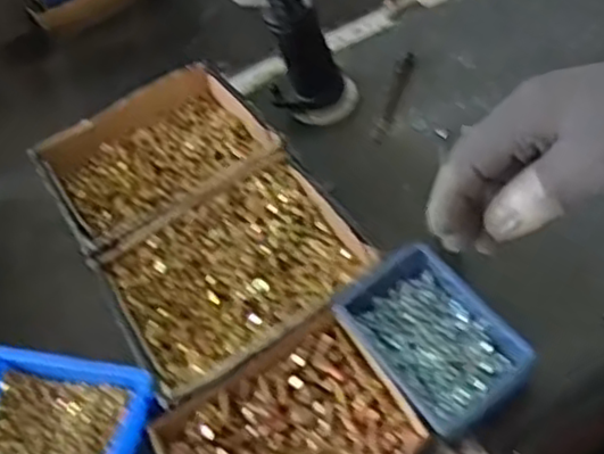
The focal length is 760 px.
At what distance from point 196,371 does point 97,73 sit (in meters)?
0.516

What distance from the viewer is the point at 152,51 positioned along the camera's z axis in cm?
100.4

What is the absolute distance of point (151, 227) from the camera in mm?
720

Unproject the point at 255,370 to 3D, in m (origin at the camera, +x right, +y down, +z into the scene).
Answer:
(-0.036, 0.114, 0.628)

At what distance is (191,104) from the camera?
0.869 meters

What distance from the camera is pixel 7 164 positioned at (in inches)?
35.85

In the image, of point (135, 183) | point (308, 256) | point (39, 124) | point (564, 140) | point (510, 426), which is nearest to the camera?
point (564, 140)

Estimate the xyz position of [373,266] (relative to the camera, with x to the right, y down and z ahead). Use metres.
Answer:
(0.060, 0.033, 0.635)

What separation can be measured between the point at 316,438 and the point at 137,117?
42.5 centimetres

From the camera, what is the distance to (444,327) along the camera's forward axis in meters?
0.632

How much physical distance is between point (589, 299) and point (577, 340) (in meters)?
0.038

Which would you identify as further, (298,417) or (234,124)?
(234,124)

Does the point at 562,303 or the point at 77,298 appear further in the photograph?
the point at 77,298

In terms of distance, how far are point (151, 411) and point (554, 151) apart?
1.286 ft

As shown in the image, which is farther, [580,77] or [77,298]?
[77,298]

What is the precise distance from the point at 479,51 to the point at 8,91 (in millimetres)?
606

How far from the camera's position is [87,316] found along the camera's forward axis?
73.1 cm

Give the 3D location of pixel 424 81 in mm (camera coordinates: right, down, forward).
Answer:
(139, -165, 839)

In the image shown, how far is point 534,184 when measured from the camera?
0.356 meters

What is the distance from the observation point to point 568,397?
1.962 feet

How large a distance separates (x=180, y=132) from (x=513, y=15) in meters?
0.417

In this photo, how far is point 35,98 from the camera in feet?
3.249

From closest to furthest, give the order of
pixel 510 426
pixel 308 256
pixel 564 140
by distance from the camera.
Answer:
pixel 564 140 < pixel 510 426 < pixel 308 256
